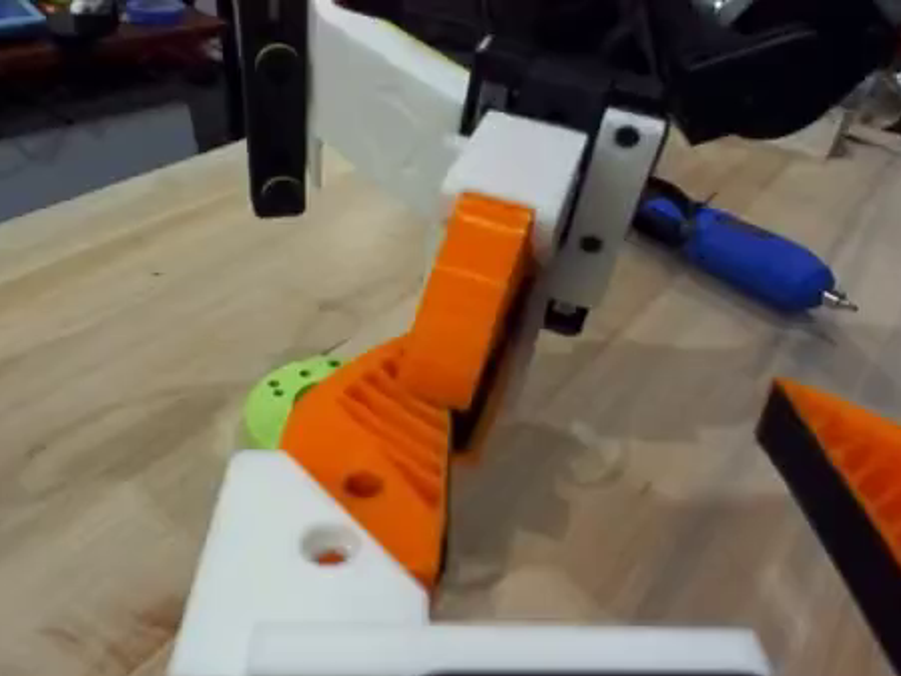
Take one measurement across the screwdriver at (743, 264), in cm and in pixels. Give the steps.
True size: about 4.4 cm
Opposite edges: (733, 285), (761, 230)
Size in the image = sqrt((761 - 733)^2 + (285 - 230)^2) = 62 px
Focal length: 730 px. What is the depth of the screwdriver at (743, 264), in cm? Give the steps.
Distance from the camera = focal length * true size / size in the image = 730 * 4.4 / 62 = 51.8 cm
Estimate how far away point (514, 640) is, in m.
0.09
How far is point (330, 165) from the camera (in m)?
0.71
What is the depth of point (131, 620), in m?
0.31
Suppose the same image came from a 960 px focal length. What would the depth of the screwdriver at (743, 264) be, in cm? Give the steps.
Distance from the camera = focal length * true size / size in the image = 960 * 4.4 / 62 = 68.1 cm
